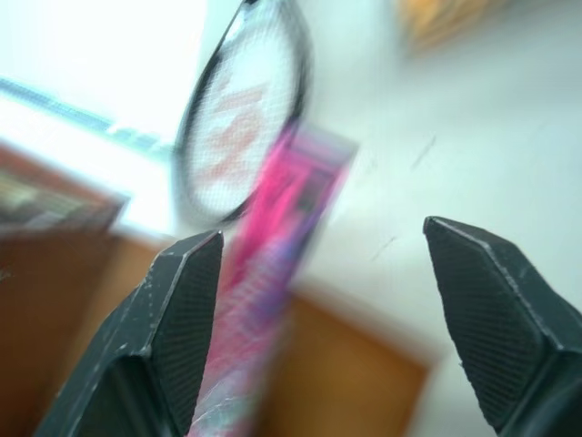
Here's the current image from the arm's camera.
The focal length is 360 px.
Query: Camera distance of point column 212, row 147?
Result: That's 52.6 cm.
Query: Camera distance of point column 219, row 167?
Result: That's 50.6 cm.
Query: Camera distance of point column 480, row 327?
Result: That's 7.6 cm.
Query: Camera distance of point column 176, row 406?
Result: That's 6.7 cm.
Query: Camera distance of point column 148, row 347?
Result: That's 5.9 cm.
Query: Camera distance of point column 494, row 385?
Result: That's 7.1 cm.
